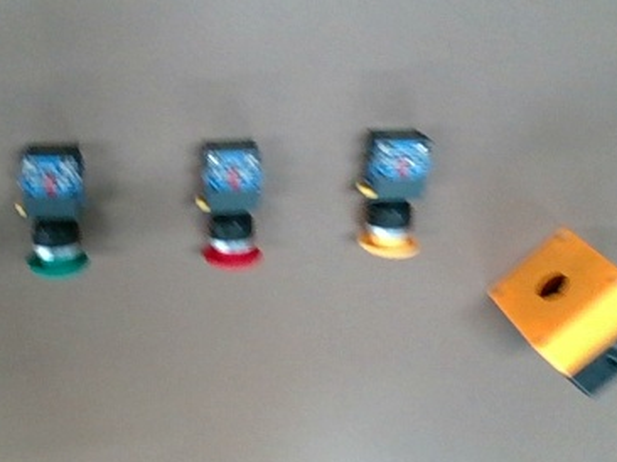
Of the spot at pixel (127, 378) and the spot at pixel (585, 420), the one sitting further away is the spot at pixel (585, 420).
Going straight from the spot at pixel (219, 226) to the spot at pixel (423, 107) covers 14.9 cm.
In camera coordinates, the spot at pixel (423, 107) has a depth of 42.4 cm.
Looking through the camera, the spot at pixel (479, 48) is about 41.5 cm away.
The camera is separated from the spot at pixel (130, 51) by 37.5 cm.
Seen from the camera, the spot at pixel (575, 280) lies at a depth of 44.5 cm.
